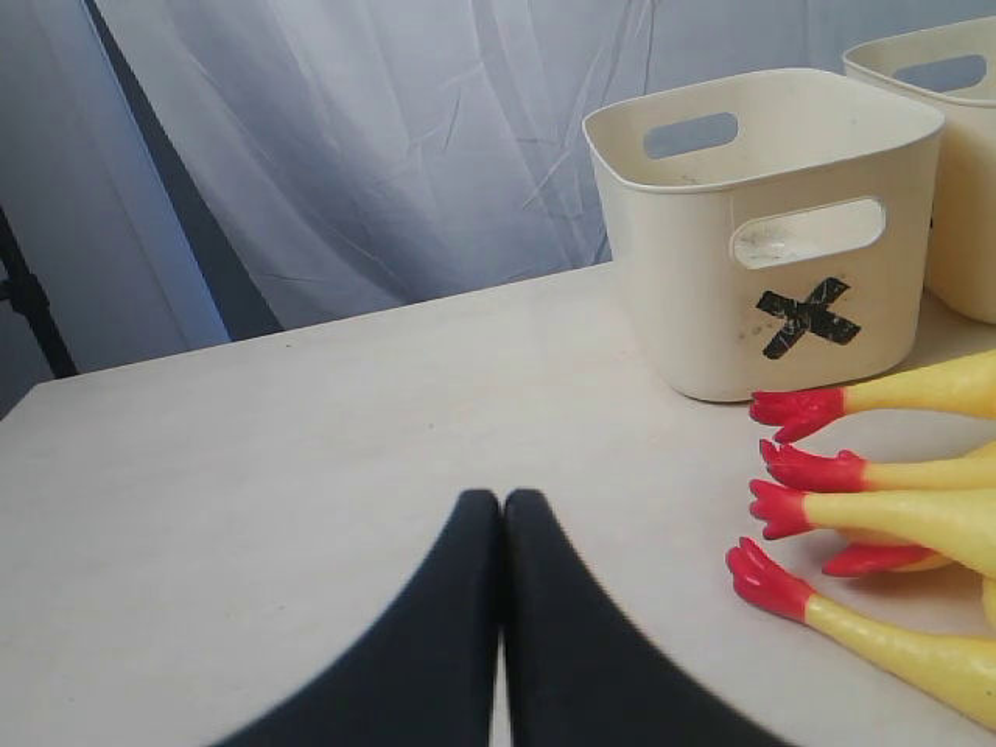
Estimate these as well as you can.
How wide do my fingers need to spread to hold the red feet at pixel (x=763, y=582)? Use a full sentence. The red feet at pixel (x=763, y=582) has a width of 19 mm.
